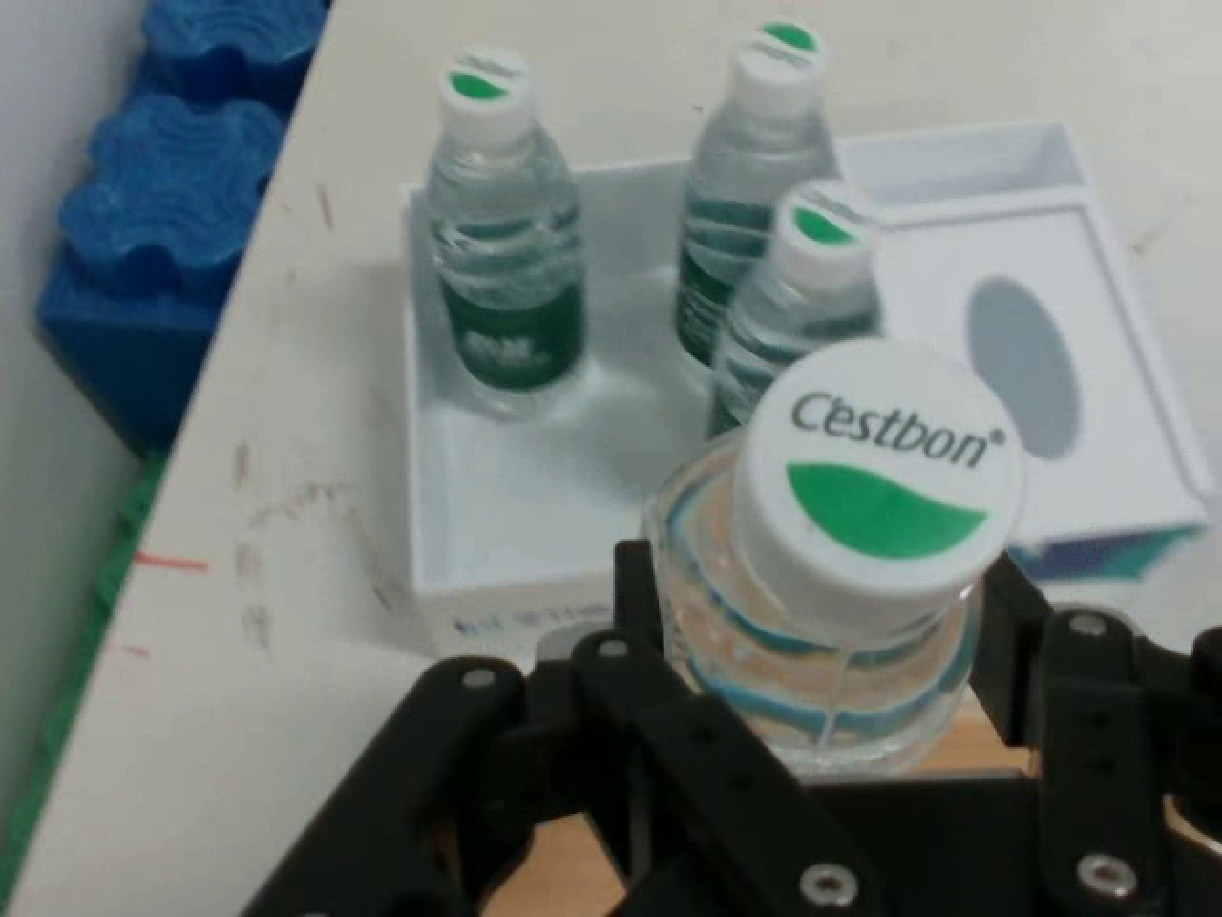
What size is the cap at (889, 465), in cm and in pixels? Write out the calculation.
Actual span ~ 3.8 cm
Edges: (768, 587), (977, 378)
Span in pixels = sqrt((977 - 768)**2 + (587 - 378)**2) = 296 px
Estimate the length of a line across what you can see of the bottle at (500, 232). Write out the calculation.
Actual span ~ 5.5 cm
Edges: (431, 241), (577, 224)
Span in pixels = sqrt((577 - 431)**2 + (241 - 224)**2) = 147 px
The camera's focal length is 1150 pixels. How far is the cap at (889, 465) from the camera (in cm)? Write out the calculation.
Distance from the camera = focal length * actual span / span in pixels = 1150 * 3.8 / 296 = 14.8 cm
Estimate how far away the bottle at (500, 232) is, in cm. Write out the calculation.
Distance from the camera = focal length * actual span / span in pixels = 1150 * 5.5 / 147 = 43.0 cm
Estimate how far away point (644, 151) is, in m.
0.624
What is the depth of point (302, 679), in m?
0.479
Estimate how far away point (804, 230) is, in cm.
34.4
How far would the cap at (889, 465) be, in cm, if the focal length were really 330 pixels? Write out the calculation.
Distance from the camera = focal length * actual span / span in pixels = 330 * 3.8 / 296 = 4.2 cm
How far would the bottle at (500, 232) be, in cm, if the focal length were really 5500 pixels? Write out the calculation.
Distance from the camera = focal length * actual span / span in pixels = 5500 * 5.5 / 147 = 205.8 cm
